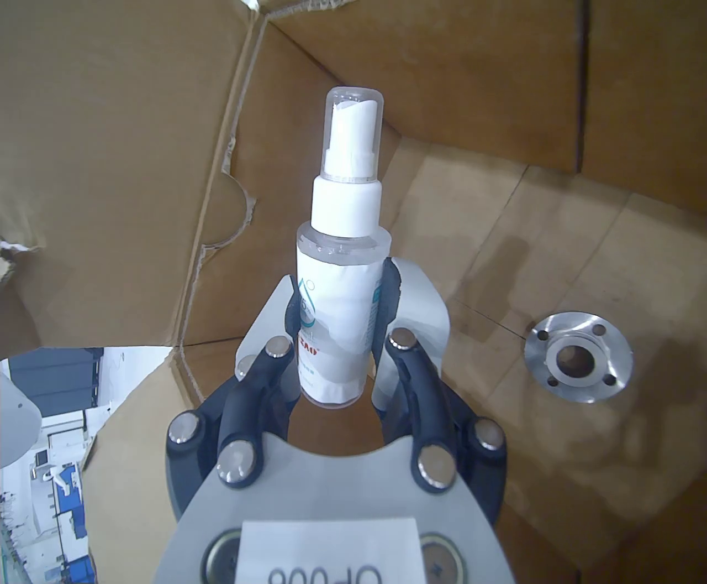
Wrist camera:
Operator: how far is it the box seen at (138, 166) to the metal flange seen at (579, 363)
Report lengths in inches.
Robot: 10.8 inches or so.
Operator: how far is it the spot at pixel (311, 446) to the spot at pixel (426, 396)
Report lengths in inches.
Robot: 5.3 inches or so.
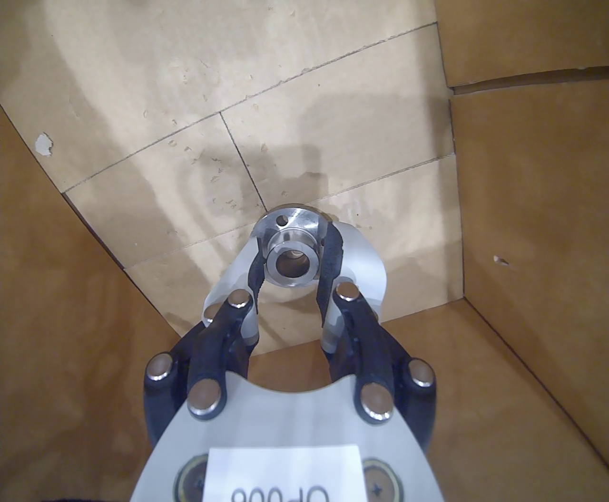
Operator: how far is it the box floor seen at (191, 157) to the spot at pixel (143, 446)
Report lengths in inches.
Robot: 6.7 inches or so.
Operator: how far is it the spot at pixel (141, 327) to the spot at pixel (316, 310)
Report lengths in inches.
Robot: 4.9 inches or so.
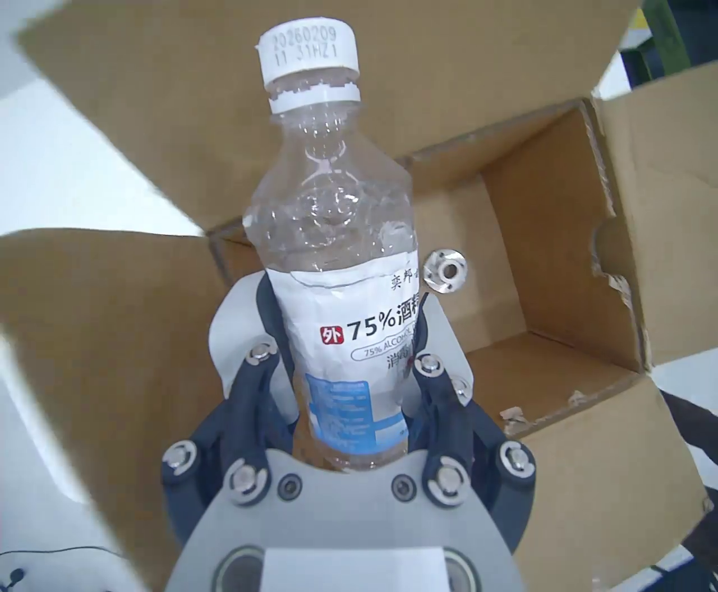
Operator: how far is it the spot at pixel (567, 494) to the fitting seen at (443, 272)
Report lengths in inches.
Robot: 9.5 inches or so.
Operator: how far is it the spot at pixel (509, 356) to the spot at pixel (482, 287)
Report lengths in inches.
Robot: 3.6 inches or so.
